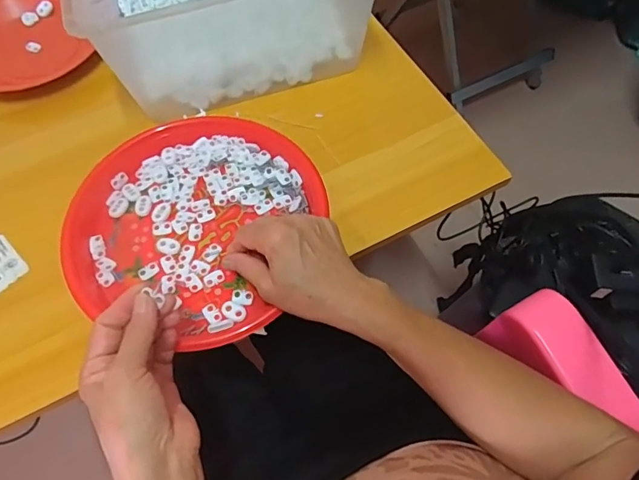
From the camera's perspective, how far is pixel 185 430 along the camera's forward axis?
0.316 metres

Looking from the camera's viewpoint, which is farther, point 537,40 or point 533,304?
point 537,40

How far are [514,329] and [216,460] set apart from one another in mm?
310

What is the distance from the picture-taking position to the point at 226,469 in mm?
472

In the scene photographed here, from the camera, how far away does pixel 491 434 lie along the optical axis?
35.5 centimetres

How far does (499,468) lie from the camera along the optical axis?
351 mm

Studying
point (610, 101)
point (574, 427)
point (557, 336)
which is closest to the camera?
point (574, 427)

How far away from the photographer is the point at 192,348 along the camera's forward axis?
39.1 centimetres

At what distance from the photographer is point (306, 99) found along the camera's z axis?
0.532 meters

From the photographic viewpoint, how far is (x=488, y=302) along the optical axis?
630 mm

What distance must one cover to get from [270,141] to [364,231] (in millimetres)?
136

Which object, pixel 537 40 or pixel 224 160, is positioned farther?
pixel 537 40

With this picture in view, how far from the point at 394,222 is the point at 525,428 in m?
0.206

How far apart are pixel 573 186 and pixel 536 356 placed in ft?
2.837

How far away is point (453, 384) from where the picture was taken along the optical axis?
0.364 meters

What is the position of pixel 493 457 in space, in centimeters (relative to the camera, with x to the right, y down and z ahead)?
(13.0, 16.3, 35.9)

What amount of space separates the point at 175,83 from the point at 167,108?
0.032 metres

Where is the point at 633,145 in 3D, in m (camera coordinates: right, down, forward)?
(0.705, -0.212, 1.079)

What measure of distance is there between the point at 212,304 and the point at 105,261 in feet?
0.370

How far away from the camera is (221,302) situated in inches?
16.89

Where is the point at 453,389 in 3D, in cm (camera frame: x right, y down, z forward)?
(10.2, 11.3, 36.5)

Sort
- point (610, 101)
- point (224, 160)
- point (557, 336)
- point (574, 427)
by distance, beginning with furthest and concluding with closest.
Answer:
point (610, 101) → point (224, 160) → point (557, 336) → point (574, 427)
